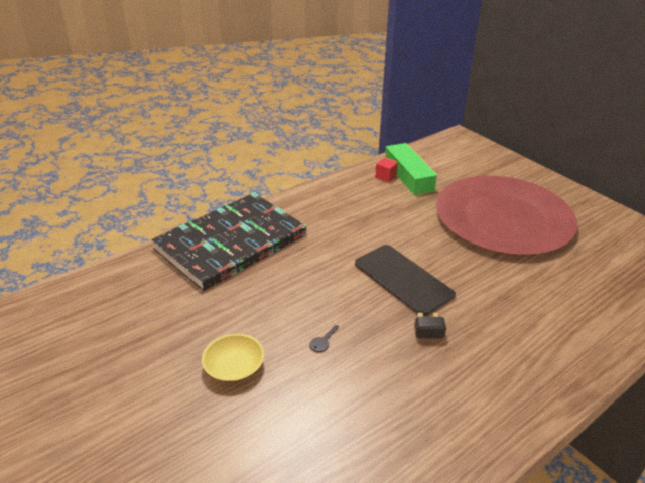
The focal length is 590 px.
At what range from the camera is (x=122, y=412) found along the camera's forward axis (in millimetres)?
712

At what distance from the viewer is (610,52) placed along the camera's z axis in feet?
3.339

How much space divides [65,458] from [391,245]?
558 mm

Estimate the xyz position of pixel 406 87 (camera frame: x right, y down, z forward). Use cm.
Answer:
(34.2, -62.7, 236.1)

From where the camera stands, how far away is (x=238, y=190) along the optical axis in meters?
2.413

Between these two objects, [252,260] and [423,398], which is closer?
[423,398]

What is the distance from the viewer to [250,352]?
0.779m

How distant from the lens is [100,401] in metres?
0.724

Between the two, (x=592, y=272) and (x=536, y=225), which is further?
(x=536, y=225)

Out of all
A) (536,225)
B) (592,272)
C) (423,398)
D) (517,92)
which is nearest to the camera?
(423,398)

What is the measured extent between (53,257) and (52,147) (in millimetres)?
835

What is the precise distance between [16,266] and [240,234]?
139.0 cm

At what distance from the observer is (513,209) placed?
1054mm

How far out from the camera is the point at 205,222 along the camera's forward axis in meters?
0.991

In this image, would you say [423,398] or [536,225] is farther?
[536,225]

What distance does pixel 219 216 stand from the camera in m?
1.005

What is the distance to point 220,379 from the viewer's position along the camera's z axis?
2.393ft

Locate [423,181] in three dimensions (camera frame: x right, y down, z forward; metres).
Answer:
(0.190, -0.112, 1.087)

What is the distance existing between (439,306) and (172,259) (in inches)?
16.42

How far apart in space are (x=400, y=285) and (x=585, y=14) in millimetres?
611

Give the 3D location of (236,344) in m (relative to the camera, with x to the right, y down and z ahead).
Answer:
(-0.114, 0.137, 0.787)

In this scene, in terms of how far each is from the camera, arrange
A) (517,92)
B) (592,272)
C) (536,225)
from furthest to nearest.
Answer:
(517,92) > (536,225) > (592,272)

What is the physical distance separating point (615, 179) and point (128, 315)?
0.902m
